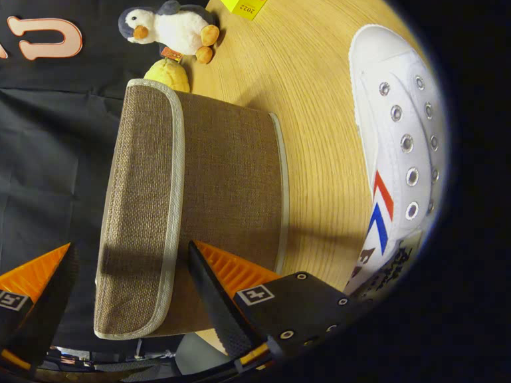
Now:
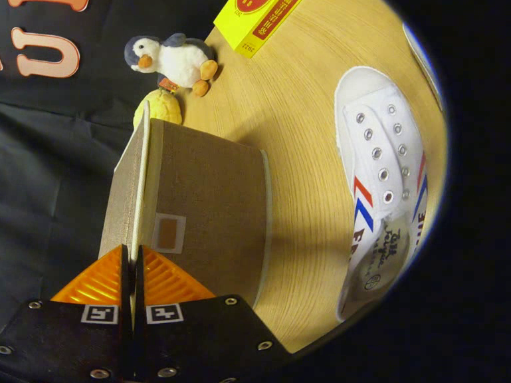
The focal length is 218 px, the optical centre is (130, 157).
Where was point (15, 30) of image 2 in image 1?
[11, 19]
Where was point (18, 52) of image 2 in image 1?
[19, 38]
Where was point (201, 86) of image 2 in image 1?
[205, 53]
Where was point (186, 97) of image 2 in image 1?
[192, 65]
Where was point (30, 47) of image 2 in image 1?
[30, 32]
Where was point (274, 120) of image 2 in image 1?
[280, 87]
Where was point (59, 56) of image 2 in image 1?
[61, 37]
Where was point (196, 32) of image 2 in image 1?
[193, 0]
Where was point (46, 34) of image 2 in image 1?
[43, 18]
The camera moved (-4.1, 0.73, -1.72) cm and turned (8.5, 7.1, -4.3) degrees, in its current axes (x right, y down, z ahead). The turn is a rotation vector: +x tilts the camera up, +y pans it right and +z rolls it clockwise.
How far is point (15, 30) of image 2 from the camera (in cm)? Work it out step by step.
Same point in image 1: (11, 19)
Lens distortion: too large to triangulate
Depth ≈ 62.2 cm
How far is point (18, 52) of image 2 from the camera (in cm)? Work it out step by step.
Same point in image 1: (19, 38)
Lens distortion: too large to triangulate
Depth ≈ 74.4 cm
